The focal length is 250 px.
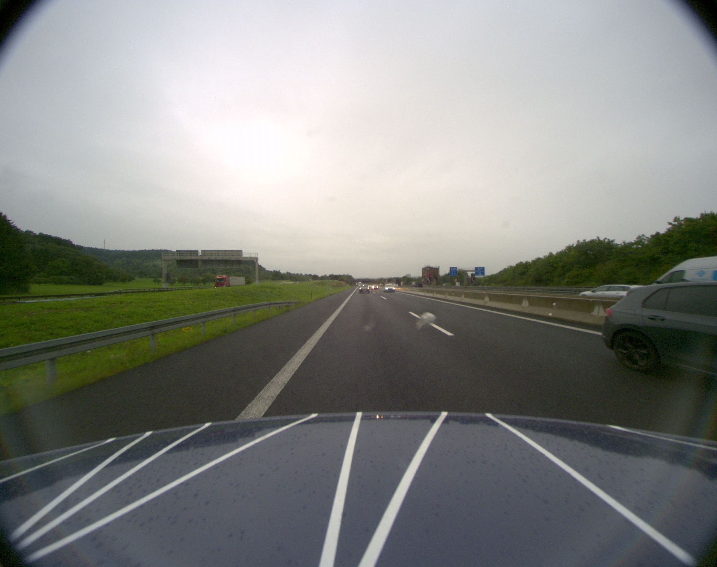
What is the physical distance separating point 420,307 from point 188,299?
15156 mm

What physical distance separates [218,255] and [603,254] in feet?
285

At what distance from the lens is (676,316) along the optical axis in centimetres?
419

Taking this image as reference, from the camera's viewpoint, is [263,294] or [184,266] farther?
[184,266]

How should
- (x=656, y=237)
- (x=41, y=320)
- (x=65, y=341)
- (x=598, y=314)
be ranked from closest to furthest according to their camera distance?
(x=598, y=314), (x=65, y=341), (x=41, y=320), (x=656, y=237)

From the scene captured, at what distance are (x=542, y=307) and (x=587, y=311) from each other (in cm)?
625

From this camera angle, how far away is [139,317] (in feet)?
34.8

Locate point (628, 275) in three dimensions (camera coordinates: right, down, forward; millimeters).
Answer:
(50030, -2058, 46940)

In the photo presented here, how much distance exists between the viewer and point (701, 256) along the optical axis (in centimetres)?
3734

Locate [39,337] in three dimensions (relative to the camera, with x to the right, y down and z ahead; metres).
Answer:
(-9.10, 1.44, 7.16)

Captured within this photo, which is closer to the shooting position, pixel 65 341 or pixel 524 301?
pixel 65 341

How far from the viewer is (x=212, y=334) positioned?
8829 mm

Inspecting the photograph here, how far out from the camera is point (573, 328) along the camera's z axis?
5.19 meters

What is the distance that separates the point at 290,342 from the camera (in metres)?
7.55

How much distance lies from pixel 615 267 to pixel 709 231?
42.4ft

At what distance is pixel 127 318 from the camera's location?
10011 millimetres

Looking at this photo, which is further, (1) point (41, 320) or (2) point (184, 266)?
(2) point (184, 266)

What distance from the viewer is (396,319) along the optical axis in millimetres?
11407

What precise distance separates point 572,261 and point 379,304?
6669cm

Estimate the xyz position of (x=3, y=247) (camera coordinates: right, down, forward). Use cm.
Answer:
(-7963, -873, 5619)

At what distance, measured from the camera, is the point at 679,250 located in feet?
132

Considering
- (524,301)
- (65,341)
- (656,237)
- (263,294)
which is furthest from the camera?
(656,237)

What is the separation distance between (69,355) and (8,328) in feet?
19.3
